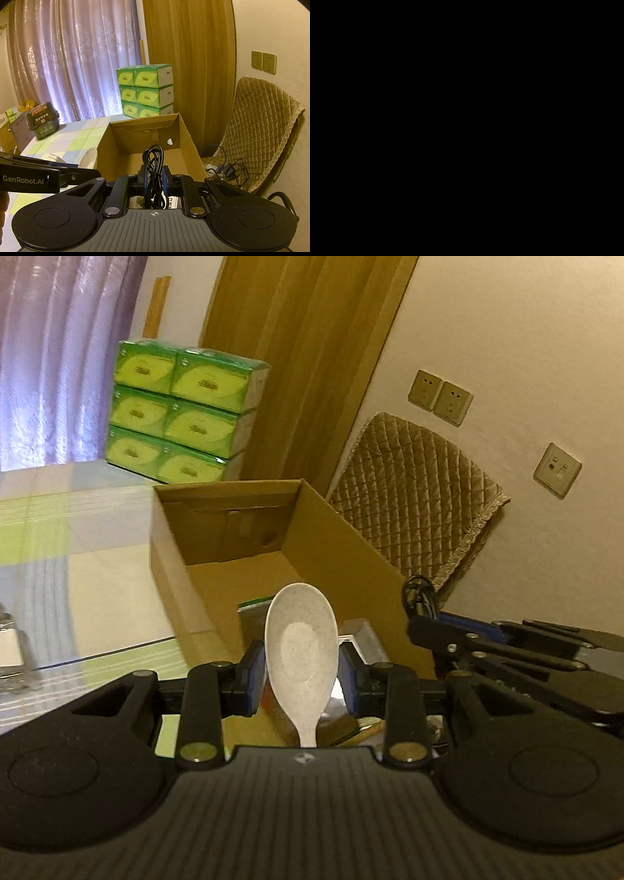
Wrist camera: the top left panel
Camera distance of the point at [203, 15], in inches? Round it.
Approximately 20 in

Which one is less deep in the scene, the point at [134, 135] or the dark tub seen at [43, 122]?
The point at [134, 135]

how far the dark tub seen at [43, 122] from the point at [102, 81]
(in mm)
Approximately 956 mm

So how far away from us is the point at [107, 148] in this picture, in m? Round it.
Approximately 0.37 m

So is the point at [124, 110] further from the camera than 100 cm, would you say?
No

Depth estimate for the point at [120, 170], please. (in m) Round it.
Approximately 0.42 m

